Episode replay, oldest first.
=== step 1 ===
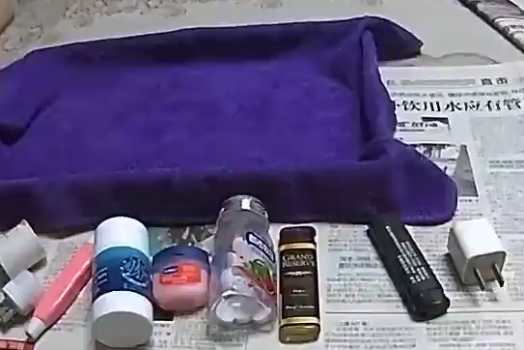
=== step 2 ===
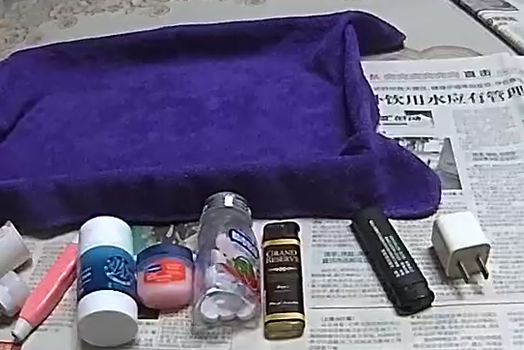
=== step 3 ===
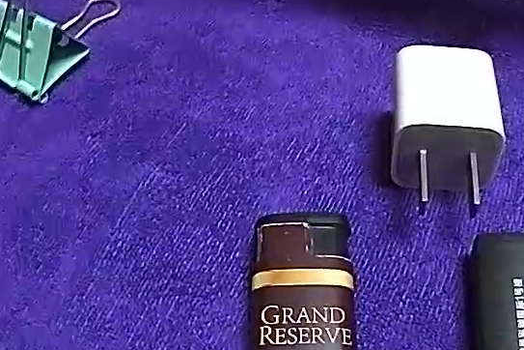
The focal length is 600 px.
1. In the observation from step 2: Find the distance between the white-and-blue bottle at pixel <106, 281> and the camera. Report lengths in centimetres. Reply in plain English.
Its depth is about 32.1 centimeters.
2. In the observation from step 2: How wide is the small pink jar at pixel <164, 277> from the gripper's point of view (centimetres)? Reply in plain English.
The small pink jar at pixel <164, 277>: about 3.6 centimeters.
